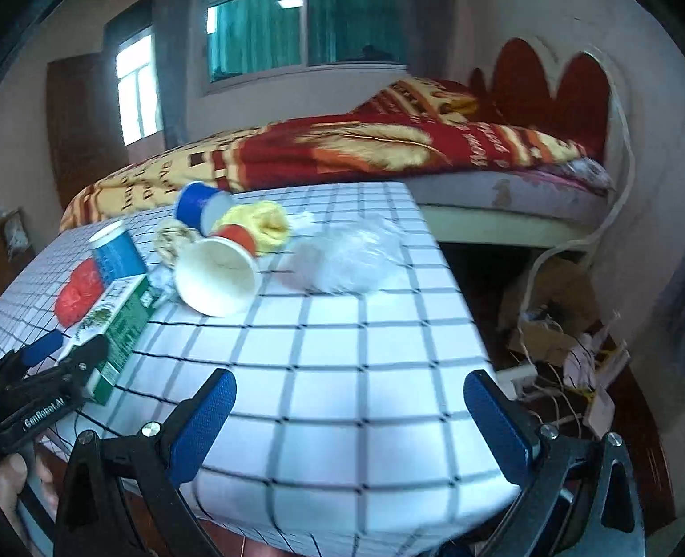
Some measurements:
the spot at pixel [425, 411] vs the table at [328, 377] farther:
The table at [328, 377]
depth of the spot at pixel [364, 455]:
117 mm
the spot at pixel [149, 360] z distance from camera:
177 mm
the table at [328, 377] to the spot at pixel [149, 360] dist:
153 mm
lens-to-spot at pixel [227, 473] distance:
109 mm
depth reading for the spot at pixel [150, 322]:
217 mm
closer to viewer the spot at pixel [182, 265] vs the spot at pixel [487, 237]:
The spot at pixel [182, 265]
d(the spot at pixel [182, 265], the spot at pixel [364, 455]):
189 mm
